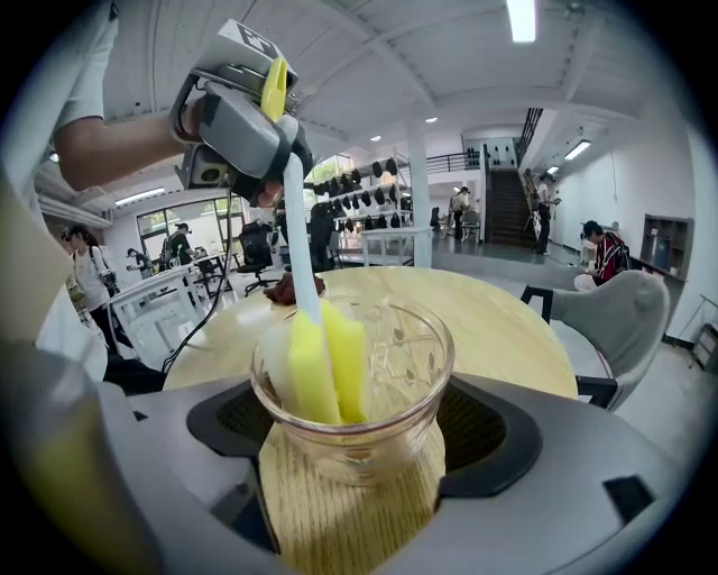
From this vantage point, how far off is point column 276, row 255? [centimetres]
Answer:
279.8 cm.
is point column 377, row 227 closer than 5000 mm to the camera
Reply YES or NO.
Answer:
YES.
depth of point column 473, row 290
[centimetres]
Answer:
29.8 cm.
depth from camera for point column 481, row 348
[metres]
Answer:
0.163 m.
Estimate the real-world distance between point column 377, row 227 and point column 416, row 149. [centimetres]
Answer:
152.4 cm.
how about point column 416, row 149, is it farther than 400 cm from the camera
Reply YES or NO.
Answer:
NO.
